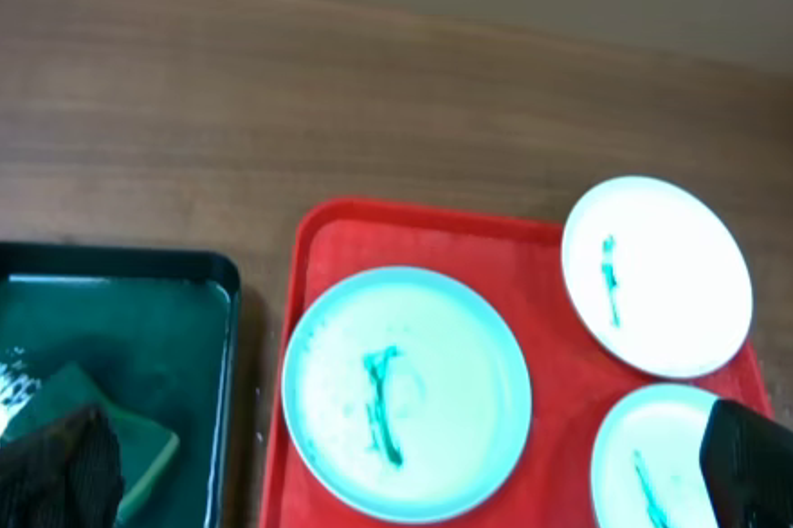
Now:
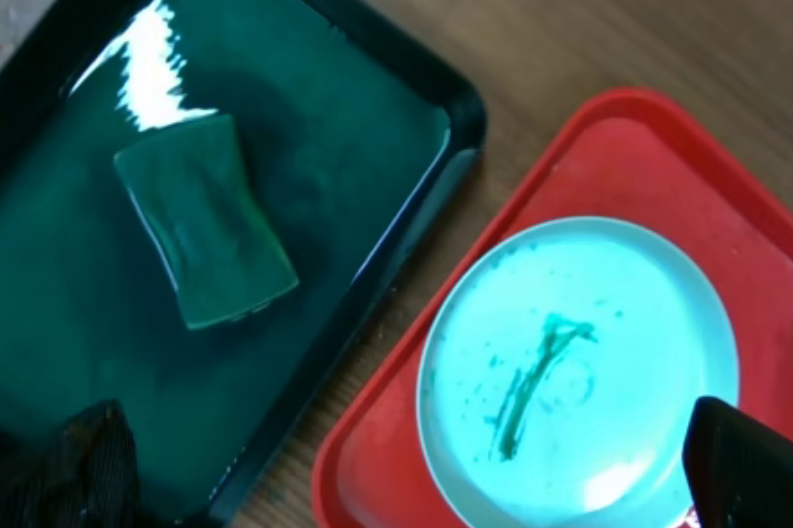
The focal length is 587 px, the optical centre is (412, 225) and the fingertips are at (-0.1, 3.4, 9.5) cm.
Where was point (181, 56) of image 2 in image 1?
[21, 353]
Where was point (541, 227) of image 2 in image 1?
[317, 306]
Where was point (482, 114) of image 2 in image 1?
[230, 265]
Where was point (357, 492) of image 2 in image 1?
out of view
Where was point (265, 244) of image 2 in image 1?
[139, 425]
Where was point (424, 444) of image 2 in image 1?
[337, 493]
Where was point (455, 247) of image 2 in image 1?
[271, 358]
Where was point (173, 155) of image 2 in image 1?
[42, 404]
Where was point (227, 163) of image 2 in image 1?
[84, 389]
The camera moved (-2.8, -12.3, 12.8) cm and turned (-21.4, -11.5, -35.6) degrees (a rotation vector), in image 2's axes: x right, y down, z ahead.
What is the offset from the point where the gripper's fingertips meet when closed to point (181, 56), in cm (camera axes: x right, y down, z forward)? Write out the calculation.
Match in image 1: (21, 353)
Lens distortion: small
Without the rotation = (21, 353) rotated by (21.4, 11.5, 35.6) degrees = (214, -64)
Parallax in y = -64 - 56 = -120 px
Pixels from centre = -64 - 225 = -289 px
Depth = (focal length * move down - pixels from centre * move ahead) / parallax = (587 * (-12.3) - (-289) * 12.8) / (-120) = (-7220.1 - (-3699.2)) / (-120) = -3520.9 / (-120) = 29.3 cm
Right of the camera = (x - centre x) * depth / focal length = (181 - 412) * 29.3 / 587 = -11.5 cm
Down from the camera = (y - centre y) * depth / focal length = (56 - 225) * 29.3 / 587 = -8.4 cm
From the fingertips = (right, down, depth) - fingertips = (-11.5, -8.4, 29.3) - (-0.1, 3.4, 9.5) = (-11.4, -11.8, 19.8) cm
Would the fingertips close on that exact spot? no
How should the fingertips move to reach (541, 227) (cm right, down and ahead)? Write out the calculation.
Match in image 1: (317, 306)
Lens distortion: small
Without the rotation = (317, 306) rotated by (21.4, 11.5, 35.6) degrees = (467, 61)
Parallax in y = 61 - 227 = -166 px
Pixels from centre = 61 - 225 = -164 px
Depth = (focal length * move down - pixels from centre * move ahead) / parallax = (587 * (-12.3) - (-164) * 12.8) / (-166) = (-7220.1 - (-2099.2)) / (-166) = -5120.9 / (-166) = 30.8 cm
Right of the camera = (x - centre x) * depth / focal length = (541 - 412) * 30.8 / 587 = 6.8 cm
Down from the camera = (y - centre y) * depth / focal length = (227 - 225) * 30.8 / 587 = 0.1 cm
From the fingertips = (right, down, depth) - fingertips = (6.8, 0.1, 30.8) - (-0.1, 3.4, 9.5) = (6.9, -3.3, 21.3) cm
Would the fingertips close on that exact spot? no
